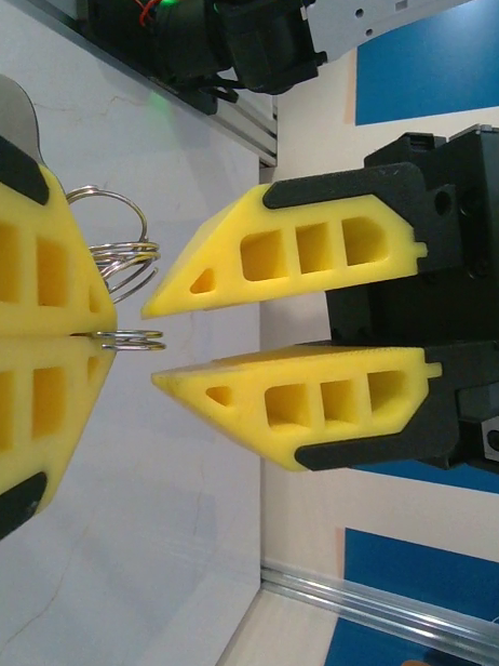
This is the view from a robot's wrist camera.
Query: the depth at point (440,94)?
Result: about 58 centimetres
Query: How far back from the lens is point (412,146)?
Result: about 13 centimetres
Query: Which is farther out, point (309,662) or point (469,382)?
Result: point (309,662)
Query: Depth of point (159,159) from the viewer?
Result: about 41 centimetres
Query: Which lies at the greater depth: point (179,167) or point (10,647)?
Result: point (179,167)
